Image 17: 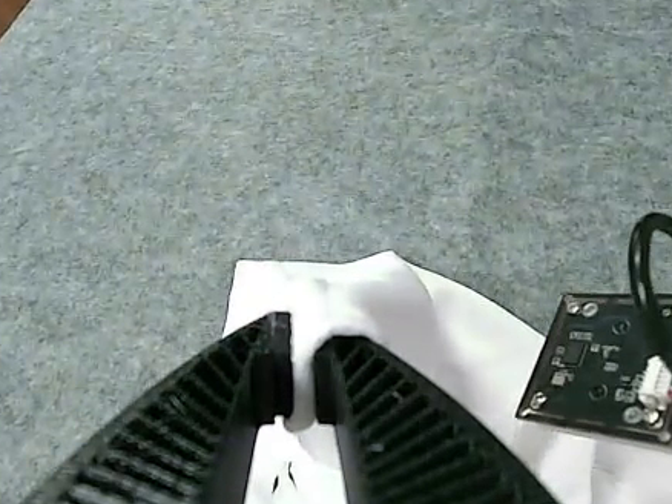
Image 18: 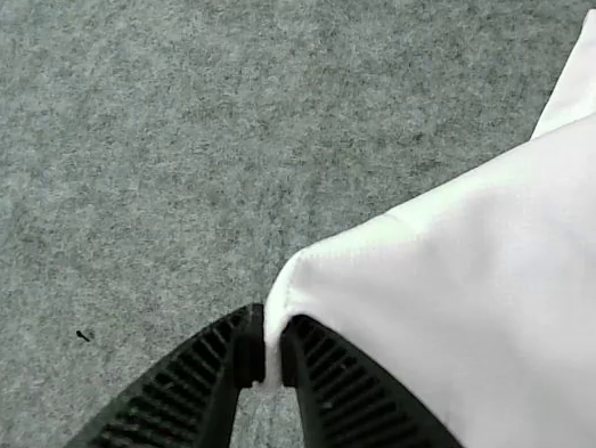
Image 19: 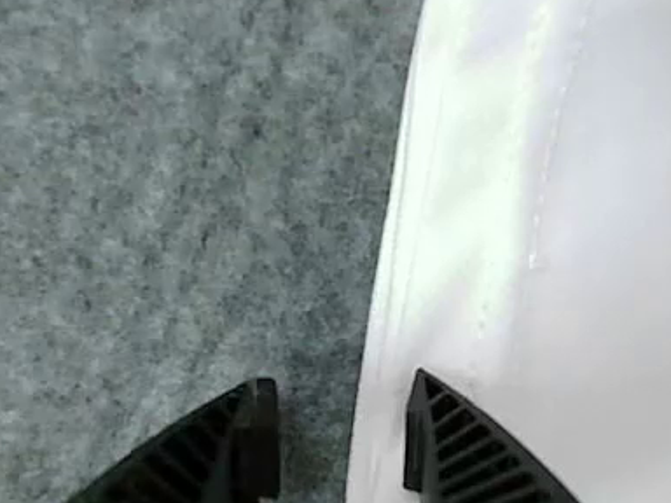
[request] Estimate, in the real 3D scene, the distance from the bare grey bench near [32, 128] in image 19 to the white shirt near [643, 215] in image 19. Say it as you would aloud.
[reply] One hundred three millimetres.
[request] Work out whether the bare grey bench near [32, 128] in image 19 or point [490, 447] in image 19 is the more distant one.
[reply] The bare grey bench near [32, 128] in image 19.
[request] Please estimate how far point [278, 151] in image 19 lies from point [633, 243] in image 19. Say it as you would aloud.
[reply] Sixty-one millimetres.
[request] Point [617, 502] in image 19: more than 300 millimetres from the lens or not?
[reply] No.
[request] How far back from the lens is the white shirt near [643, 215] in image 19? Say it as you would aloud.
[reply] One hundred thirty-four millimetres.
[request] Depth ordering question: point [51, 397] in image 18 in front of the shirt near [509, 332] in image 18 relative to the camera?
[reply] No.
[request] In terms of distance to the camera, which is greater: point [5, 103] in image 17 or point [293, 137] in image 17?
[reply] Point [5, 103] in image 17.
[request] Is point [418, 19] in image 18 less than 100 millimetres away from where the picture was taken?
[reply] No.
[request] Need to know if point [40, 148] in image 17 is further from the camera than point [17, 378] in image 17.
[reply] Yes.
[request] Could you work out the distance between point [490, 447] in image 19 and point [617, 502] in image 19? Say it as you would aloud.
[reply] Thirty-nine millimetres.
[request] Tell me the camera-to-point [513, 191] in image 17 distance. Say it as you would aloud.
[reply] Three hundred ninety-eight millimetres.
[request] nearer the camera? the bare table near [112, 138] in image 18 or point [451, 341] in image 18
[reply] Point [451, 341] in image 18.
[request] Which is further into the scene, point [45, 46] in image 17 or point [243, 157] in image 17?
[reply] Point [45, 46] in image 17.
